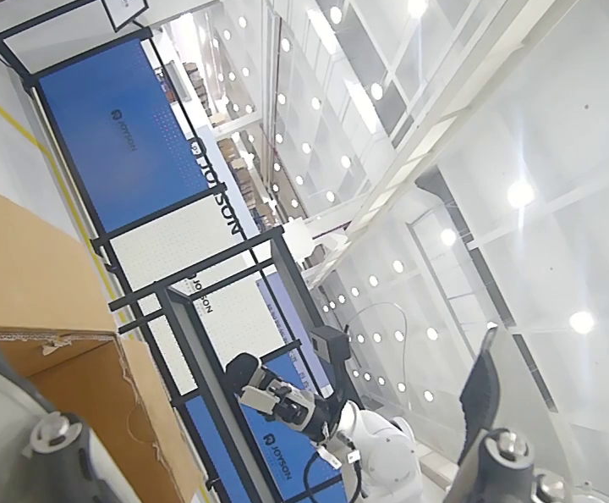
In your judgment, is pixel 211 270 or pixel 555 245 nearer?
pixel 211 270

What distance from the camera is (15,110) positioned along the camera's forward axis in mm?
2896

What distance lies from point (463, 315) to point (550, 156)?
2.49 meters

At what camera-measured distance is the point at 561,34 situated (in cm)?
425.6

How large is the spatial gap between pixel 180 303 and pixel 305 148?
569.8 cm

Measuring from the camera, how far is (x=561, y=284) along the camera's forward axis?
4882mm

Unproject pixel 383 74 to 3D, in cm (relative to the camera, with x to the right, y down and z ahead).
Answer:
(102.3, -227.0, 563.6)

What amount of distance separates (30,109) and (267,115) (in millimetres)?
3493

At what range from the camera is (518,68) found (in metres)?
4.68

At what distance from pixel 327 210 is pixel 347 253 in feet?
3.46

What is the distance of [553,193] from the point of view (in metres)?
4.69

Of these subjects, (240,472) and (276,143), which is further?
(276,143)

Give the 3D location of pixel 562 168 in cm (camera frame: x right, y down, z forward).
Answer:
(279.3, -88.8, 455.1)

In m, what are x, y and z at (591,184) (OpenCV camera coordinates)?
(2.948, -0.691, 4.286)

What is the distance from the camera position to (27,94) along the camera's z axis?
10.954 feet

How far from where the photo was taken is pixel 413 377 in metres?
6.61

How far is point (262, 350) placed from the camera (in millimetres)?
3192

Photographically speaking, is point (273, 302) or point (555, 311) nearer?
point (273, 302)

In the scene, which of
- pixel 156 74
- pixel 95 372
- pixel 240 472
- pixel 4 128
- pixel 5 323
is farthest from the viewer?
pixel 156 74

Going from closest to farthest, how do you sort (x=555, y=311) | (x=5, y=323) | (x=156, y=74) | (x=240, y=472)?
1. (x=5, y=323)
2. (x=240, y=472)
3. (x=156, y=74)
4. (x=555, y=311)

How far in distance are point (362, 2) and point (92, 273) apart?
5.45 meters

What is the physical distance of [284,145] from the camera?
658.2 cm

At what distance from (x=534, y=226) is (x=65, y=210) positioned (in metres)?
4.95
